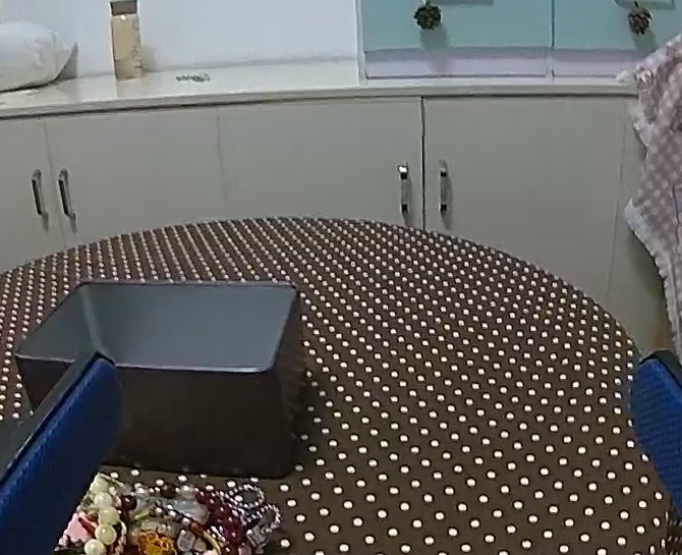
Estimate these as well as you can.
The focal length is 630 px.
The depth at the spot at x=520, y=19 is 1078 millimetres.
The depth at the spot at x=145, y=168 is 1167 millimetres.
The depth at the spot at x=63, y=455 is 92 millimetres.
